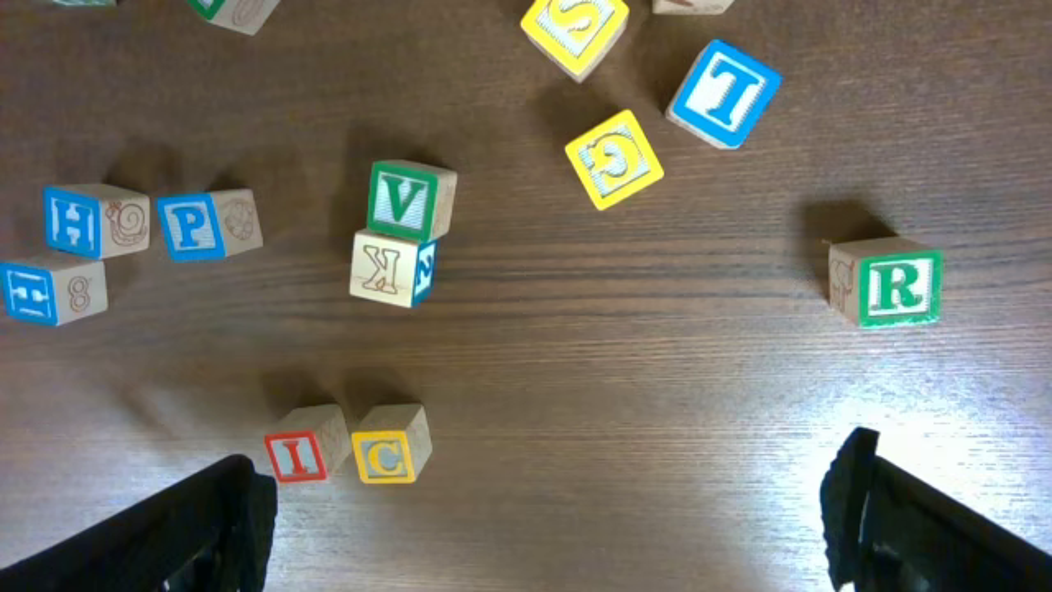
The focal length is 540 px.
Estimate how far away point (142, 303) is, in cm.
30.3
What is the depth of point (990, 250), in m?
0.232
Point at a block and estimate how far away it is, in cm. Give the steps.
Position in the image: (729, 89)
Endpoints: (688, 76), (759, 117)
Span in the image = sqrt((759 - 688)**2 + (117 - 76)**2) = 82 px
Physical span ~ 3.1 cm
Distance = focal length * physical span / span in the image = 540 * 3.1 / 82 = 20.4 cm
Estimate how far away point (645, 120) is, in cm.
23.9
